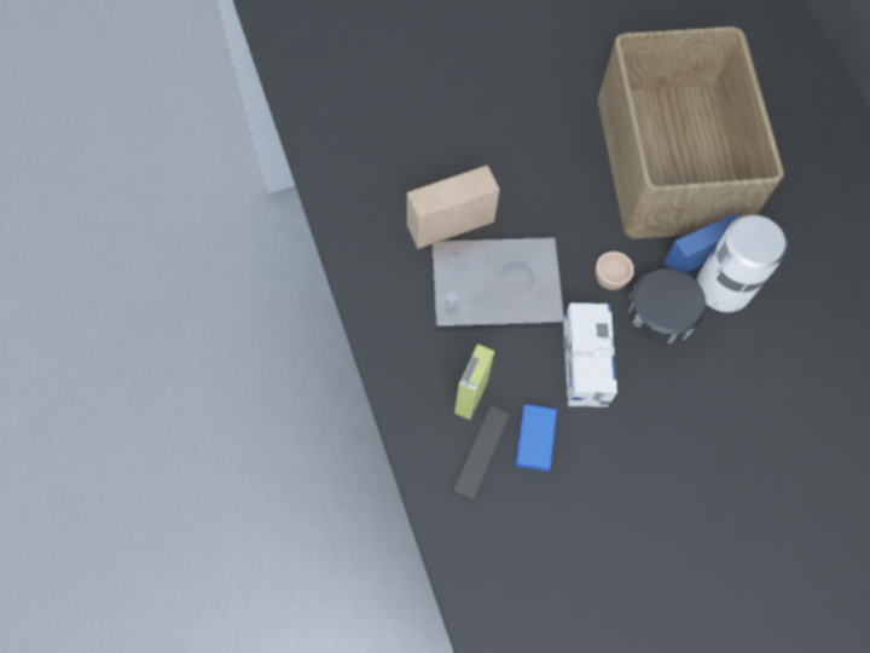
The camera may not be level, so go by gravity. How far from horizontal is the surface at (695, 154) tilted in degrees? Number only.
0
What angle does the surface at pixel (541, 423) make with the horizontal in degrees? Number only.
0
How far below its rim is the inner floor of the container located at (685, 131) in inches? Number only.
4.2
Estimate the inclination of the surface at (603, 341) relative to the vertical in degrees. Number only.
90
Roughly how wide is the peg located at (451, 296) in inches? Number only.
0.5
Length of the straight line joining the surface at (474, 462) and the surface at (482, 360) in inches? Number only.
4.9
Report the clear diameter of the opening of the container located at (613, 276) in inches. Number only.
1.5
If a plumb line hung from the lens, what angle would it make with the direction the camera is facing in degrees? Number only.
23
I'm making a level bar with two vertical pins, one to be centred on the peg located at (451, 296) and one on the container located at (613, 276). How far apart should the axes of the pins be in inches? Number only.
7.9
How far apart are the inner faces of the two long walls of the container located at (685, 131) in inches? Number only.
5.8
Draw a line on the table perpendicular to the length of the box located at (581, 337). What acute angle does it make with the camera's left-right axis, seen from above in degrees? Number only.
3
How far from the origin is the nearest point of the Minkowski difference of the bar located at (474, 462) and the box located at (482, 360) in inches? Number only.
0.6
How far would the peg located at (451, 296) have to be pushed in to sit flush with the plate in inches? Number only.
0.7
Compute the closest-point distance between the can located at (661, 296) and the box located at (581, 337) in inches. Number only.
1.3
